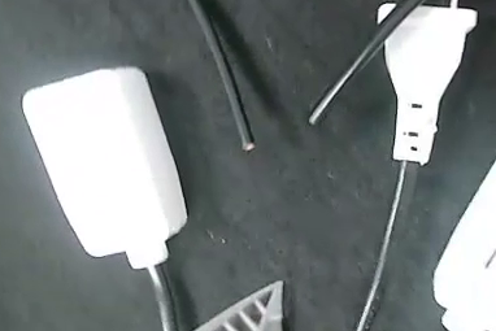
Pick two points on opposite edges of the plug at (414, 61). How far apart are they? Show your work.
Real size ≈ 1.9 cm
Edge pixels: (384, 51), (453, 75)
Size in the image = √((453 − 384)² + (75 − 51)²) = 73 px
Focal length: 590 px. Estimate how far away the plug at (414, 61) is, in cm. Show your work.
Depth = focal length × real size ÷ size in the image = 590 × 1.9 ÷ 73 = 15.4 cm
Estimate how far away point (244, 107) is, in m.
0.172
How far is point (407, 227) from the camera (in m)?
0.172
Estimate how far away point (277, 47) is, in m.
0.166
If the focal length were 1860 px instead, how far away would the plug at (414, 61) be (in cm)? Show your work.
Depth = focal length × real size ÷ size in the image = 1860 × 1.9 ÷ 73 = 48.4 cm
